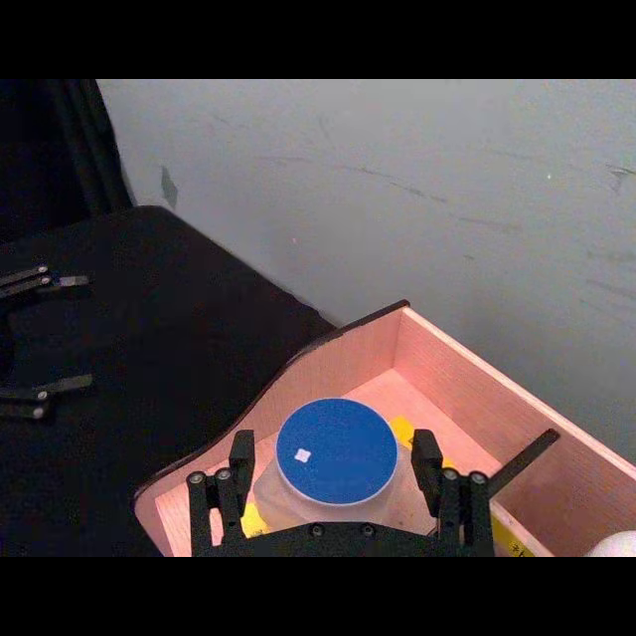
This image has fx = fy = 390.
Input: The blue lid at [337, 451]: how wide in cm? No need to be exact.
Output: 4
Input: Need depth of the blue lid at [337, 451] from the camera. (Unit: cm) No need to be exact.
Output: 14
